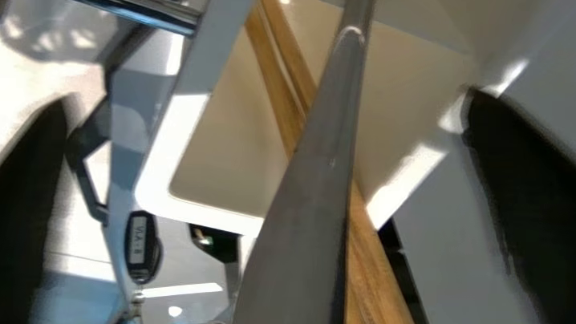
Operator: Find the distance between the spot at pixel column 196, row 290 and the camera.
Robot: 79.6 cm
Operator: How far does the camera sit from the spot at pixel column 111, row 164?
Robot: 64.7 cm
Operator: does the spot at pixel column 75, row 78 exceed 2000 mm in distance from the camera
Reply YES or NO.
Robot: NO
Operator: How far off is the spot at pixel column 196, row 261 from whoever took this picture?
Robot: 77.3 cm
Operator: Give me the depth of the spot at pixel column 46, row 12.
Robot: 74.3 cm
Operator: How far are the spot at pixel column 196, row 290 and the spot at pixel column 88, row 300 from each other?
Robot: 58.4 cm
